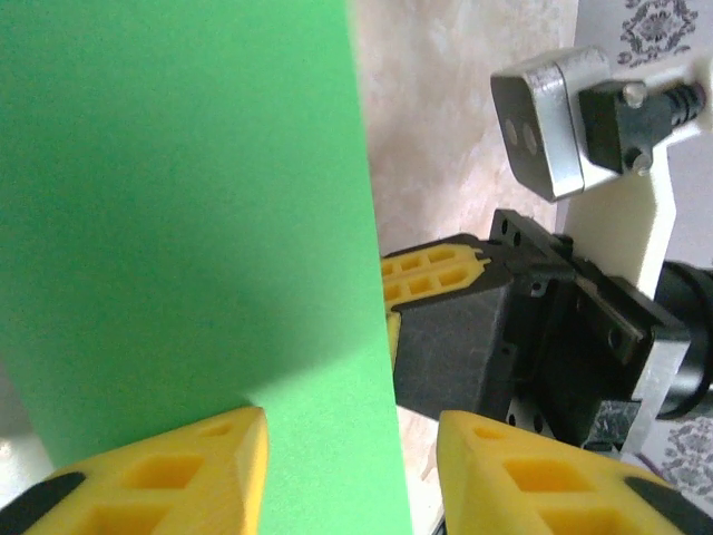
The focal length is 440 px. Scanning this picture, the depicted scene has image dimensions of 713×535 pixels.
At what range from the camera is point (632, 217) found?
0.133 metres

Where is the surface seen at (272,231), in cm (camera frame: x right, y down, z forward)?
(-1.5, -0.8, 8.5)

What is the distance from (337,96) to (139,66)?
0.115 feet

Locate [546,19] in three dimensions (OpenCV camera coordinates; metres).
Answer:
(0.169, -0.215, 0.371)

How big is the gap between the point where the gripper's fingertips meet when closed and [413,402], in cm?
6.2

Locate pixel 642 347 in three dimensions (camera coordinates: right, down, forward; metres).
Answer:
(0.078, 0.020, 0.115)

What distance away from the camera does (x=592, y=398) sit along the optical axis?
12.3cm

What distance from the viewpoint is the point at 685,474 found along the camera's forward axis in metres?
0.636

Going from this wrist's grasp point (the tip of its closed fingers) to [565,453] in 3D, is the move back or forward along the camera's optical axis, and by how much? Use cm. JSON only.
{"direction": "back", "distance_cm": 2.2}

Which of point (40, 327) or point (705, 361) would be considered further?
point (705, 361)

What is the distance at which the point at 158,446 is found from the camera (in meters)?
0.073

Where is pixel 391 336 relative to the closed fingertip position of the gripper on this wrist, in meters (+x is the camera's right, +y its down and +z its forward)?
(0.013, -0.014, 0.045)

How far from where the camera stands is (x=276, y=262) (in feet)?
0.284

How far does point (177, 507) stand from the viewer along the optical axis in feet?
0.188

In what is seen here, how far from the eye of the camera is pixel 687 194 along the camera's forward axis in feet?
1.716

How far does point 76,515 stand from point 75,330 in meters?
0.029

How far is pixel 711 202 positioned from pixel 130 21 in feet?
2.116

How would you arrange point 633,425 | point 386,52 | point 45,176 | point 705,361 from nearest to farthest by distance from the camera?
point 45,176 < point 633,425 < point 705,361 < point 386,52

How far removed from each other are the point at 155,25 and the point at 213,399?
0.216 ft

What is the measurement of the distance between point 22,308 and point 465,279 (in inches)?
4.64

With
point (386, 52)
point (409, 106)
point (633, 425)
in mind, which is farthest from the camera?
point (409, 106)

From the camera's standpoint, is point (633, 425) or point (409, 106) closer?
point (633, 425)

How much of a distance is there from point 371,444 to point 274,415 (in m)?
0.030

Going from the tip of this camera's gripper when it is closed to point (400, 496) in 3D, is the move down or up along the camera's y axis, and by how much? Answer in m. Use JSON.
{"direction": "down", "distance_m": 0.028}

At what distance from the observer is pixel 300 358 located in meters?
0.094

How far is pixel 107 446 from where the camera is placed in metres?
0.078

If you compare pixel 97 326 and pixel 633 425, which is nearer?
pixel 97 326
